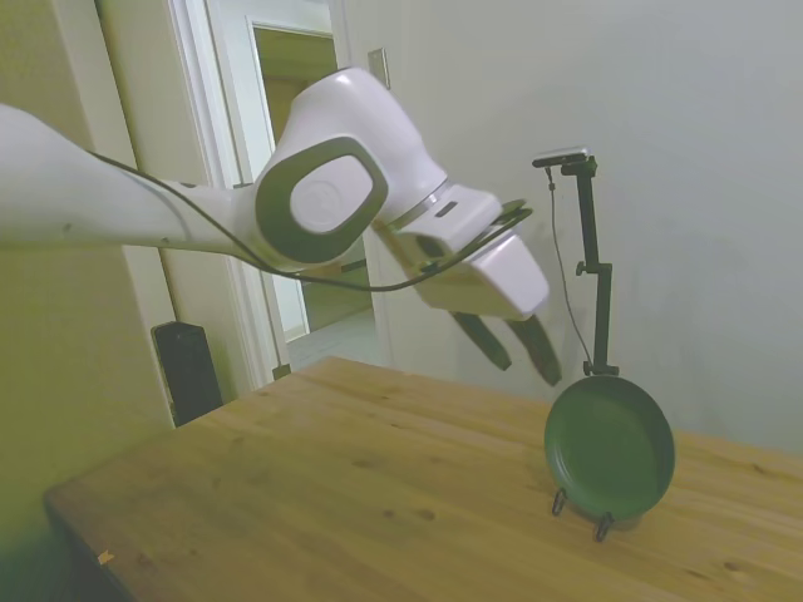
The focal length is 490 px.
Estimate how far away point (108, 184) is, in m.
0.400
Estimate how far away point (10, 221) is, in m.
0.315
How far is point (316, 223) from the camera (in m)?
0.379
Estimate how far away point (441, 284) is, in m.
0.501
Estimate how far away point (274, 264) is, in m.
0.446
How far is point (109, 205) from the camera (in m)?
0.401
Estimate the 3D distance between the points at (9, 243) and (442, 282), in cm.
34.6
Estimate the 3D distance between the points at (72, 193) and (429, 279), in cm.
32.1
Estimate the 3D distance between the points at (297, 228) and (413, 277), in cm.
20.5
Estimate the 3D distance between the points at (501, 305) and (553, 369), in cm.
10.5
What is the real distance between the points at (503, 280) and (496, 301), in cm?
3.4
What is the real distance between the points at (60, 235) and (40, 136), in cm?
6.8
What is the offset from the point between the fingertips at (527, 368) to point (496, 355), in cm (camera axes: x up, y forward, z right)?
1.0, 3.2, -2.7
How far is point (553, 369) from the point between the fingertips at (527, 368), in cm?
4.9
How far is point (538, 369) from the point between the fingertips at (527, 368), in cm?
5.1
